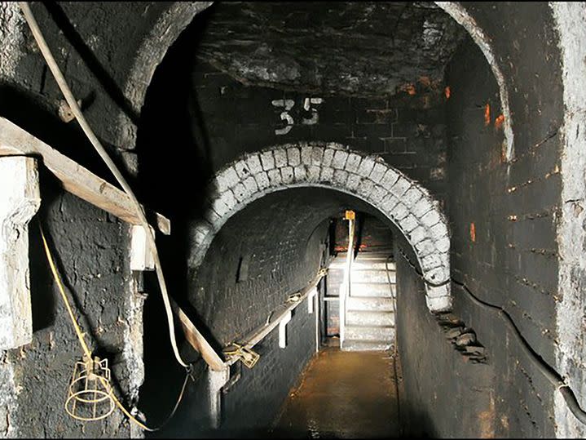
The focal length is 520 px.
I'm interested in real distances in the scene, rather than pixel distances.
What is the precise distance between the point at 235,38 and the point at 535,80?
7.72 feet

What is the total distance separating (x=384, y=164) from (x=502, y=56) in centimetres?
213

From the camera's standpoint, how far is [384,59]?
4002mm

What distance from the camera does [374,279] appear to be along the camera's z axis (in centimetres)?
1289

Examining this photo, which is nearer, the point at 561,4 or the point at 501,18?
the point at 561,4

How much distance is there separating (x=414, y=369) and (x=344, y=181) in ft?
9.44

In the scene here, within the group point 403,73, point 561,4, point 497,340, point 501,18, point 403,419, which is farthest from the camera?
point 403,419

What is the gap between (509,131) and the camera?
2633 millimetres

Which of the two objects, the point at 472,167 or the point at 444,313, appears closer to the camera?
the point at 472,167

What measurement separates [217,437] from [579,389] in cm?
326

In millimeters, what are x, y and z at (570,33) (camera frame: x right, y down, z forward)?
(883, -590, 1658)

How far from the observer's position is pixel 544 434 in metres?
2.02

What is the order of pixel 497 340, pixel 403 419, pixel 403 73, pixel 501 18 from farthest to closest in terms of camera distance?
1. pixel 403 419
2. pixel 403 73
3. pixel 497 340
4. pixel 501 18

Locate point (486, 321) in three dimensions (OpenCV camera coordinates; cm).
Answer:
(121, 63, 325)

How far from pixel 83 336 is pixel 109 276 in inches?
12.4

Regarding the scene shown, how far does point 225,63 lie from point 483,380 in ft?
10.1

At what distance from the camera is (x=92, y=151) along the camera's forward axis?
2.29m

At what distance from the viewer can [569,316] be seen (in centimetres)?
178

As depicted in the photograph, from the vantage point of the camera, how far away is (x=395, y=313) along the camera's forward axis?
10.8 m

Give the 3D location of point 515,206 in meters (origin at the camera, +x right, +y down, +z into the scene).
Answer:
(1.11, -0.07, 2.61)

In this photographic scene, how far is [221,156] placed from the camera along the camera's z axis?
4.57m

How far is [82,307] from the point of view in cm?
219

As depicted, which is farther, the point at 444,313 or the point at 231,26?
the point at 444,313
